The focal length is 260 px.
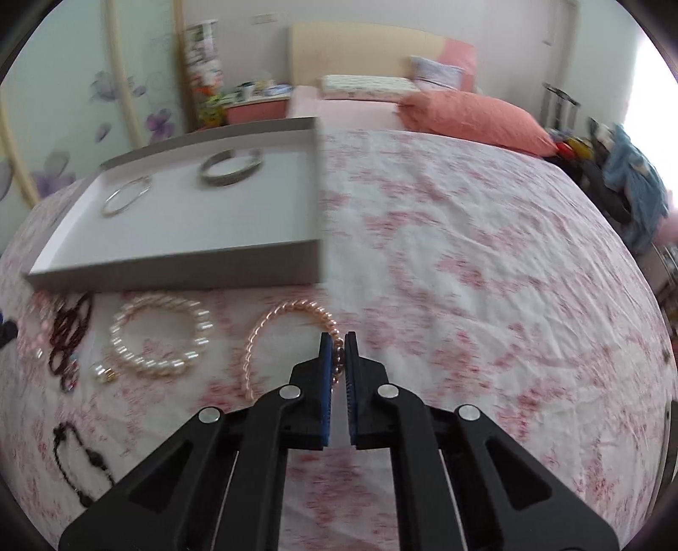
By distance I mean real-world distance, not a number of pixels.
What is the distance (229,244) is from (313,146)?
15.0 centimetres

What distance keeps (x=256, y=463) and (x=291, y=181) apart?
21.8 cm

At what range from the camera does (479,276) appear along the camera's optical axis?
160mm

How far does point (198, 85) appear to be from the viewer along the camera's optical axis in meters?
1.367

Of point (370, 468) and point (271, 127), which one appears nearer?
point (370, 468)

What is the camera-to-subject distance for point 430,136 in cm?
31.8

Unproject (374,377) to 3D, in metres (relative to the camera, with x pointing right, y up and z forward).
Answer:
(0.012, -0.035, 0.084)

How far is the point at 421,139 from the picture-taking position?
0.307 m

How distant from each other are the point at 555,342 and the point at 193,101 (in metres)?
2.398

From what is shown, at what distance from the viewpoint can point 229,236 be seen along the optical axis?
0.177m

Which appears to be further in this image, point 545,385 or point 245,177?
point 245,177

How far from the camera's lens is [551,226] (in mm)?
204

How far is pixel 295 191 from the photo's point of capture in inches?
8.29

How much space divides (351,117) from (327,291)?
129.0 centimetres

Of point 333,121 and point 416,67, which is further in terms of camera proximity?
point 416,67

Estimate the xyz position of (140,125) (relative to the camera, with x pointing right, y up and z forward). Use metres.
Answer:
(-1.194, 0.898, 1.030)

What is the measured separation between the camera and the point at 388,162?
25.3 cm
